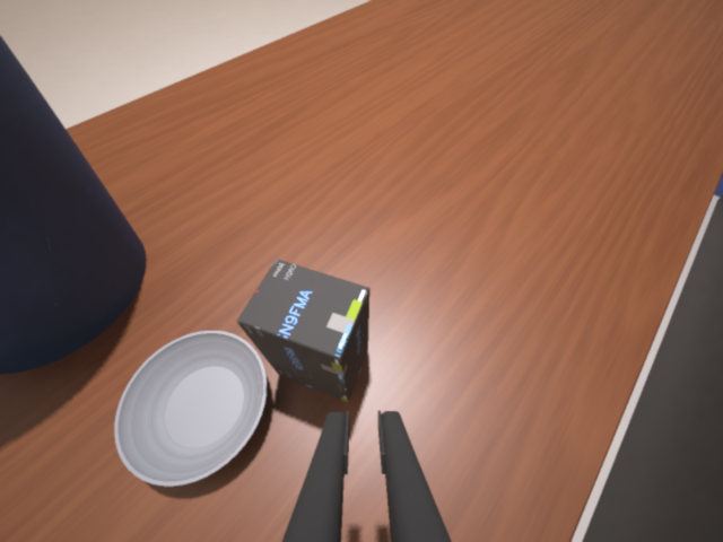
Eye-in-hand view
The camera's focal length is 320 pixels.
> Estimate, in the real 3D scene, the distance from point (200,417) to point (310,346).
0.137 meters
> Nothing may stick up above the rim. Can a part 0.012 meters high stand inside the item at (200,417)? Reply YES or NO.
YES
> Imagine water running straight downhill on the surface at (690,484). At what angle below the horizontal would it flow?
90°
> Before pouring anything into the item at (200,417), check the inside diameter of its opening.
0.098 meters
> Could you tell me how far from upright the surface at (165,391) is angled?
53°
